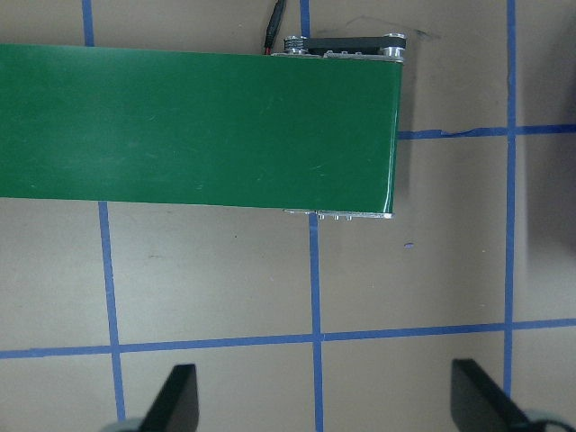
Question: Out of the spot at pixel x=430, y=343 and the spot at pixel x=201, y=202, which one is the farther away?
Answer: the spot at pixel x=430, y=343

Question: I want to know how far the spot at pixel x=75, y=375 is from the camera. Give it in inches.
Answer: 20.1 inches

Question: Tell me the distance from the viewpoint to the spot at pixel x=458, y=177. Give it in inches.
Answer: 19.8 inches

Question: What is the distance between the camera and the spot at pixel x=190, y=409? Give it in inches.
Answer: 5.3 inches

Question: Which is the more faraway one, the spot at pixel x=552, y=75 or the spot at pixel x=319, y=142?
Answer: the spot at pixel x=552, y=75

Question: How far apart are the spot at pixel x=201, y=202 and the spot at pixel x=430, y=343 in real space, point to point? Give it in inches.
Answer: 13.2 inches

